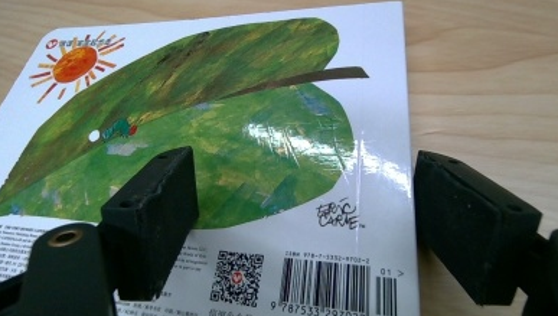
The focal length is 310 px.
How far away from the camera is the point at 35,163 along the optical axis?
0.14m

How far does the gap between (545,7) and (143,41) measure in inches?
7.34

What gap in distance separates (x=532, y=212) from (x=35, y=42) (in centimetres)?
24.7

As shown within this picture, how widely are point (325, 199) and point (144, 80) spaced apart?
0.11 m

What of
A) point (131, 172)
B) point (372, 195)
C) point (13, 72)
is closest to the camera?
point (372, 195)

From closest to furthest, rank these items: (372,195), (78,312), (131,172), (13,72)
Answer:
(78,312) → (372,195) → (131,172) → (13,72)

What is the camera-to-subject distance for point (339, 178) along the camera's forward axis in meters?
0.10

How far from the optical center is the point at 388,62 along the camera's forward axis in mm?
125

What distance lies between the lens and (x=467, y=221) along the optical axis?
6.9 centimetres

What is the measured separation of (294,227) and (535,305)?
0.182ft

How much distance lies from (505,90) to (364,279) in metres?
0.09

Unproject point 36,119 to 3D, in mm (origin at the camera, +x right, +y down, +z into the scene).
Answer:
(-120, -19, 154)

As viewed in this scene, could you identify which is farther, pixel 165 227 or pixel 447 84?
pixel 447 84

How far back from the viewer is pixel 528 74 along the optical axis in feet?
0.39

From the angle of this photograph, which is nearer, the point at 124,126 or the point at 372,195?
the point at 372,195

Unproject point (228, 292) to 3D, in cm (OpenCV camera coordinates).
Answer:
(-1.4, 3.7, 8.7)

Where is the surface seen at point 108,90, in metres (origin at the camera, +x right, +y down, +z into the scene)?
(-0.083, -0.033, 0.152)

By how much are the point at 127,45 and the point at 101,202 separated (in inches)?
3.78

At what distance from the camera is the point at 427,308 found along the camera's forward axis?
91 millimetres

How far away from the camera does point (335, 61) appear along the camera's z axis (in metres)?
0.12

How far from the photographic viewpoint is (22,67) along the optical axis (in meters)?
0.18

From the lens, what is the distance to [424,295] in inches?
3.62

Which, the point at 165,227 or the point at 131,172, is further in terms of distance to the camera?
the point at 131,172
